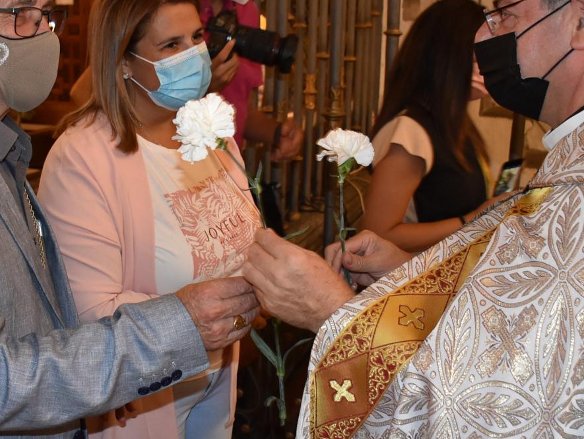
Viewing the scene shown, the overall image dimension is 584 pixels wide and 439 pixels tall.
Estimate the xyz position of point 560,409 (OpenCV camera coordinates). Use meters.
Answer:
(0.40, 0.29, 1.28)

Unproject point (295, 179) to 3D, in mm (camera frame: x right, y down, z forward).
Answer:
(18, -212, 4303)

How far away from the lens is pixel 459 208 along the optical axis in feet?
9.18

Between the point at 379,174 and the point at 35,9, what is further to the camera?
the point at 379,174

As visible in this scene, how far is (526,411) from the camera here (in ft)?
4.19

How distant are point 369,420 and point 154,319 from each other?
0.42 meters

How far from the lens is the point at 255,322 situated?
2.16 m

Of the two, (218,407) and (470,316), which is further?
(218,407)

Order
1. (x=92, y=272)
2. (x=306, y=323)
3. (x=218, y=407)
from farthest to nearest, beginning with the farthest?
(x=218, y=407) > (x=92, y=272) > (x=306, y=323)

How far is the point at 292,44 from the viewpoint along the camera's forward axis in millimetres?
3064

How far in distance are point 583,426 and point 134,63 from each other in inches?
57.0

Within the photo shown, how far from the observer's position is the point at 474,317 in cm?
131

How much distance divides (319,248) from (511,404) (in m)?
3.00

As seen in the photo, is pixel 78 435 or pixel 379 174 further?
pixel 379 174

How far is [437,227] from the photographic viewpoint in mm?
2687

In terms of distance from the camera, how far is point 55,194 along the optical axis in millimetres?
1965

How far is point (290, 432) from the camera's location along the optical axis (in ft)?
11.7

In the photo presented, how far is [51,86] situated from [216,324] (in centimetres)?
66

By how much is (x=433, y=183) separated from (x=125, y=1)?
1198 millimetres

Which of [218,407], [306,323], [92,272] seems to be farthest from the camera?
[218,407]

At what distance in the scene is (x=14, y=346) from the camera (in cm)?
133

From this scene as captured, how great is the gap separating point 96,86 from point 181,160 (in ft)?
0.99

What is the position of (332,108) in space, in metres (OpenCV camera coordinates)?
(0.20, -0.54, 3.97)
